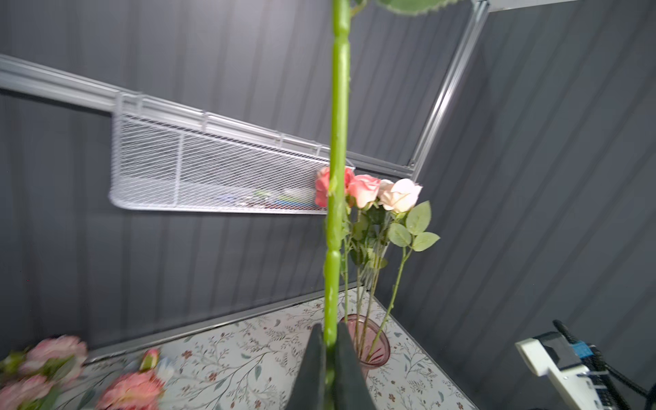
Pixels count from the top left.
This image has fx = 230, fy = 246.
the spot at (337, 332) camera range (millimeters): 86
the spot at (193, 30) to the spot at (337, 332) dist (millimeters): 447
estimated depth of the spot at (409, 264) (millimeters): 837
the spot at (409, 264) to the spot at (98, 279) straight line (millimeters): 832
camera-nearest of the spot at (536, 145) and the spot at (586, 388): spot at (586, 388)
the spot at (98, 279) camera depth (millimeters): 425
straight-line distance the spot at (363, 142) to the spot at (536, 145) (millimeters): 428
